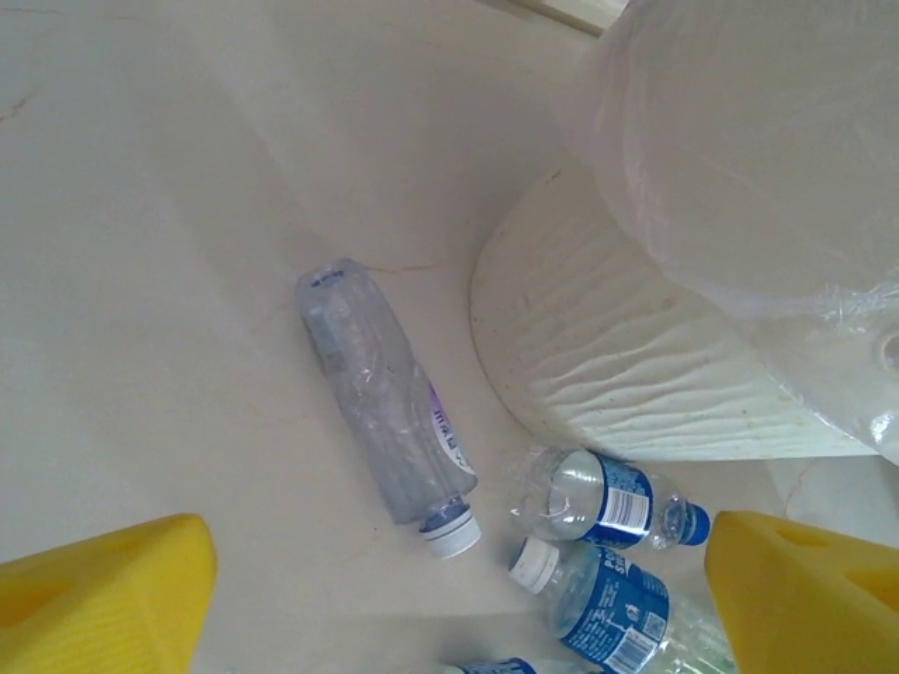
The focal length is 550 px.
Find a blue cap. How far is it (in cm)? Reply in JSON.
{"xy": [697, 527], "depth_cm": 38.5}
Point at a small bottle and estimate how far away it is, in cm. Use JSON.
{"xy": [388, 400], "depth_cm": 31.0}
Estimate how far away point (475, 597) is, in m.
0.347
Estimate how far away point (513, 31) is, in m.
0.519
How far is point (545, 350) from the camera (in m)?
0.322
